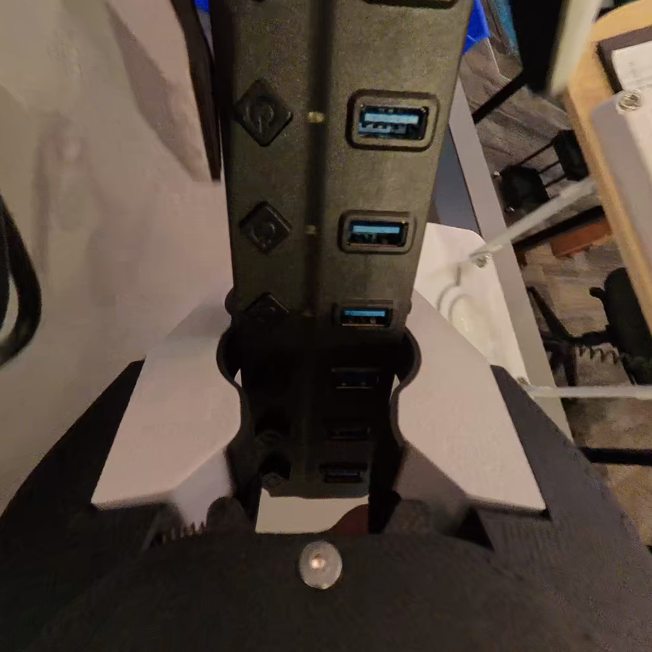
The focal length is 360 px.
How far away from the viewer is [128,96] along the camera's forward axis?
9.11 inches

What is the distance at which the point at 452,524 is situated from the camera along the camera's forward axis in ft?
0.219

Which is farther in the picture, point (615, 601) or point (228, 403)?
point (228, 403)

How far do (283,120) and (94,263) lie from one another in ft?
0.580

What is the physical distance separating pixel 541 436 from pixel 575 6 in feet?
0.263

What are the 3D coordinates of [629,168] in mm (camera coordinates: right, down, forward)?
(172, -89, 207)

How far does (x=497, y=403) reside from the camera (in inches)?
3.21

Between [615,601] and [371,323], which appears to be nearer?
[615,601]

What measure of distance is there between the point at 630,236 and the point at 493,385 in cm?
20.3

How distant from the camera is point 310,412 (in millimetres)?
106

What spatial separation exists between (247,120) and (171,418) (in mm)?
62

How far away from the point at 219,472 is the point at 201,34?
7.7 centimetres

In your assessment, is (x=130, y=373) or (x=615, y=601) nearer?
(x=615, y=601)

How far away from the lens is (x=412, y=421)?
0.077 meters

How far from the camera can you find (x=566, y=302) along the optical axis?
92.00 inches

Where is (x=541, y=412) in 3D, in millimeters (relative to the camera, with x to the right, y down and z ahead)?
(47, 19, 80)

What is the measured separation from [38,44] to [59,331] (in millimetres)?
179

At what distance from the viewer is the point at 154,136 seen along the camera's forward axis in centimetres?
23.4

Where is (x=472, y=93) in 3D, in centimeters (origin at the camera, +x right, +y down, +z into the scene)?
(97.7, -156.2, 240.3)

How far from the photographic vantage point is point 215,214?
0.244 metres

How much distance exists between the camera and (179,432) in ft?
0.237
